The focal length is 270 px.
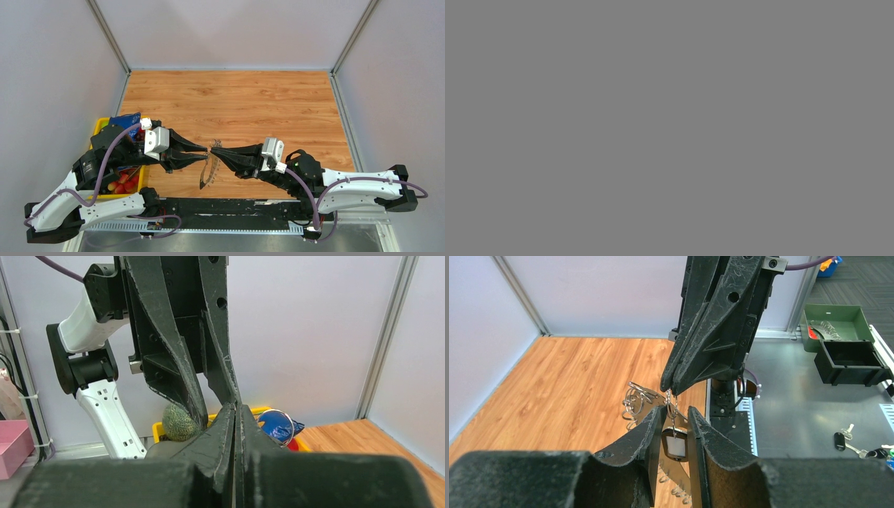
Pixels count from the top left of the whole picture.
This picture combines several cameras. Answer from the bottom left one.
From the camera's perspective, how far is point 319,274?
2.369 ft

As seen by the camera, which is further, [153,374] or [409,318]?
[409,318]

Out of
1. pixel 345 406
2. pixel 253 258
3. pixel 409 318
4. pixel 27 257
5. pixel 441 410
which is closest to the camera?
pixel 27 257

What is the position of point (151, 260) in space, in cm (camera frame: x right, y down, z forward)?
(-4.5, -7.6, 17.0)

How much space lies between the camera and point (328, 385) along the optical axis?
2.948 ft

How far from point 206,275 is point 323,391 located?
809 millimetres

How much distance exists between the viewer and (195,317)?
0.20m

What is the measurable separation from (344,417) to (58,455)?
920mm

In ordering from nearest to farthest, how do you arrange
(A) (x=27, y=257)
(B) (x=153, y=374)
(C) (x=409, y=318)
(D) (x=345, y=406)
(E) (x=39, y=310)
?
(B) (x=153, y=374)
(A) (x=27, y=257)
(E) (x=39, y=310)
(C) (x=409, y=318)
(D) (x=345, y=406)

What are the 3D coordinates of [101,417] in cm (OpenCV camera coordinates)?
(-20.7, 6.1, 47.4)

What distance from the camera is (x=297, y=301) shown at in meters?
0.74

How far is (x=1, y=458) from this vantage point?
62.0 centimetres

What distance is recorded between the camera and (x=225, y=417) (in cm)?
11.9

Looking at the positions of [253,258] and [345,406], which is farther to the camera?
[345,406]

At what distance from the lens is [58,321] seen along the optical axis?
1.989 feet

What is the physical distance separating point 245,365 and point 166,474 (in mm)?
760

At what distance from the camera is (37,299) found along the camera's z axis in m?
0.58

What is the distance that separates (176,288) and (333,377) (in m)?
0.81

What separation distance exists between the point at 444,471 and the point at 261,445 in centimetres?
88.5

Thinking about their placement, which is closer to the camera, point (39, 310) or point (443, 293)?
point (39, 310)

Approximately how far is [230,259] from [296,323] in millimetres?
257

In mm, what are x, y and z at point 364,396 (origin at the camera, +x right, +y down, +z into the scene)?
(512, 51, 944)

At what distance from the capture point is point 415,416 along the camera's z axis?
2.575 ft
